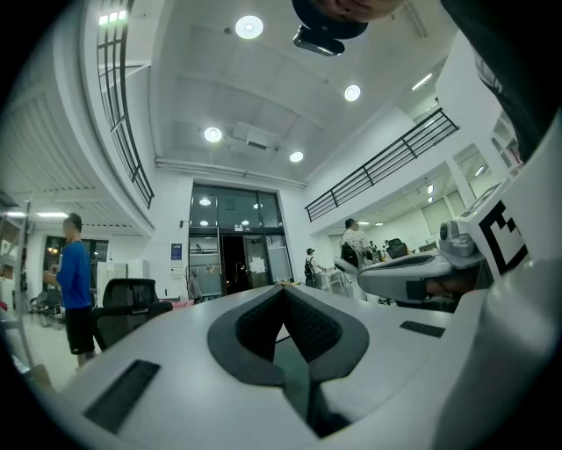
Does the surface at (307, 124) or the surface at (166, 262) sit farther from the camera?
the surface at (307, 124)

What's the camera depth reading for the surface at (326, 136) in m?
4.86 metres

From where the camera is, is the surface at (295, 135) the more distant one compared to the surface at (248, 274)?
yes

